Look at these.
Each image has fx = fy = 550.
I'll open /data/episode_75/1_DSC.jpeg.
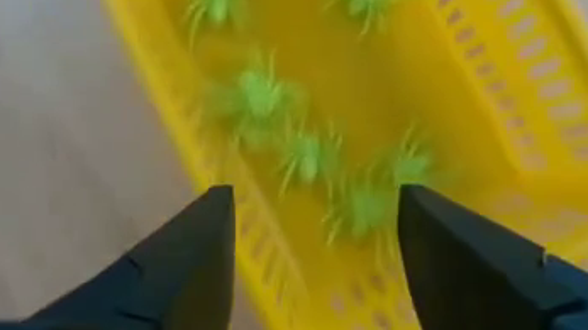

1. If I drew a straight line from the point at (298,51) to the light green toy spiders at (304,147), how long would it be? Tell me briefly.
I get 0.035 meters.
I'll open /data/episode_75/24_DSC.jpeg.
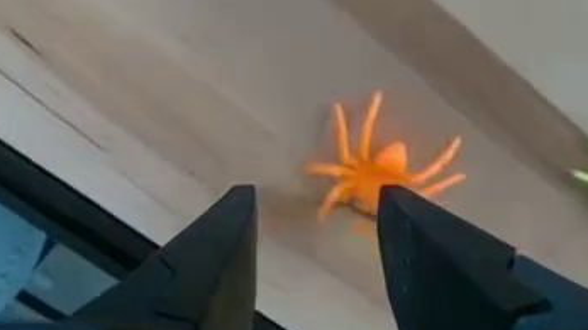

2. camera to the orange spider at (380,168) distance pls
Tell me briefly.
Somewhere near 0.119 meters.
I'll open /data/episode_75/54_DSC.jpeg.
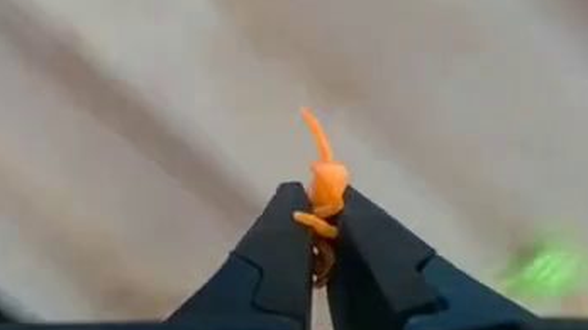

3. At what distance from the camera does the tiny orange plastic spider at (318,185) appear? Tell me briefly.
0.105 meters, roughly.
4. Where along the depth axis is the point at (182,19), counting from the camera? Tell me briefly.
0.133 meters from the camera.
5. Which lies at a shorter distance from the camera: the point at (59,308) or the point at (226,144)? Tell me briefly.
The closer one is the point at (226,144).
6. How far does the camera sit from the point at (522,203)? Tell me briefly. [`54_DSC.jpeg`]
Its depth is about 0.151 meters.
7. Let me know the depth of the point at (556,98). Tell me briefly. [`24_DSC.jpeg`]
That's 0.104 meters.
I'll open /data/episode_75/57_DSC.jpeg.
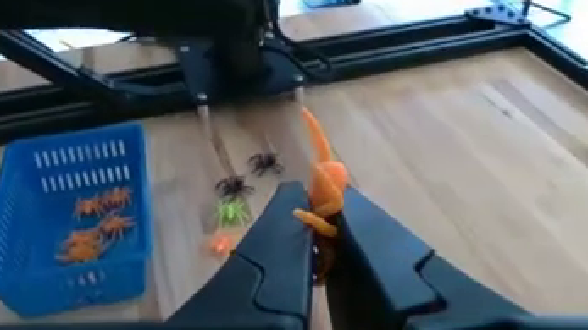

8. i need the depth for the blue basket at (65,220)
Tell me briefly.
About 0.458 meters.
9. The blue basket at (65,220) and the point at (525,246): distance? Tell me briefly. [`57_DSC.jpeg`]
Around 0.374 meters, point to point.
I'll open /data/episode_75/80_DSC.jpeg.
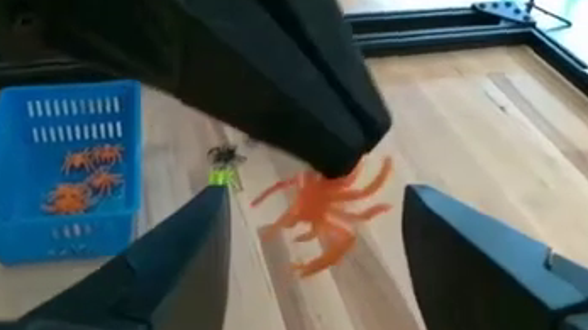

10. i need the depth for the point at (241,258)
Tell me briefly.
Approximately 0.412 meters.
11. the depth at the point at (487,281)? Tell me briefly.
The camera is 0.077 meters from the point at (487,281).
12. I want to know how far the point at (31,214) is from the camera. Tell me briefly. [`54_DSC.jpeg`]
Maybe 0.166 meters.
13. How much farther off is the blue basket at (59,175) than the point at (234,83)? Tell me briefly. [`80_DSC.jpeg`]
0.356 meters more distance.
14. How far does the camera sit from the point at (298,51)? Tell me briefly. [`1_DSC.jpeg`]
0.197 meters or so.
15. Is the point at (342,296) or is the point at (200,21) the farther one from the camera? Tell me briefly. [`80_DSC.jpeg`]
The point at (342,296) sits farther back.
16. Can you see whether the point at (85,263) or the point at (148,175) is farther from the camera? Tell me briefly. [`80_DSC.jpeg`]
The farther one is the point at (148,175).
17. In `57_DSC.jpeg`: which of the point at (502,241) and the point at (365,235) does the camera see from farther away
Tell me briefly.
That would be the point at (502,241).
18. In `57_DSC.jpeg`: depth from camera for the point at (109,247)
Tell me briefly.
It's about 0.433 meters away.
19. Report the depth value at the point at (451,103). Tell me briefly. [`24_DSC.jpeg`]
I'd say 0.108 meters.
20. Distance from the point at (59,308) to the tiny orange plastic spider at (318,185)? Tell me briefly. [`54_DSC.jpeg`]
roughly 0.123 meters
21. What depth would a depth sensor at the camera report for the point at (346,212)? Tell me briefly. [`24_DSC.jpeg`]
Approximately 0.130 meters.
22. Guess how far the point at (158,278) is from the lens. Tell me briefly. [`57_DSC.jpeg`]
About 0.420 meters.
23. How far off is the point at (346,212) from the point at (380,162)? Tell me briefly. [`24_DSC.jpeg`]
About 0.017 meters apart.
